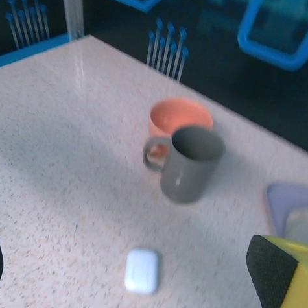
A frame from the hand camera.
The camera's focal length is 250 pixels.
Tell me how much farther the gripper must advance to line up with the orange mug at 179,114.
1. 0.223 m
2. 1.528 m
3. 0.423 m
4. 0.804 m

3.

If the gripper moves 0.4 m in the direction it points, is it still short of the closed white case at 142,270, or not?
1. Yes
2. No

2.

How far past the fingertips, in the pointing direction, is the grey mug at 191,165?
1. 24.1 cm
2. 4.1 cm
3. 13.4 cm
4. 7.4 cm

1.

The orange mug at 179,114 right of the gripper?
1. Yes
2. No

1.

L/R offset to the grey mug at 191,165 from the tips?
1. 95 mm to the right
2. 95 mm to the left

1.

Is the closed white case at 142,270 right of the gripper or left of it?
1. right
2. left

1.

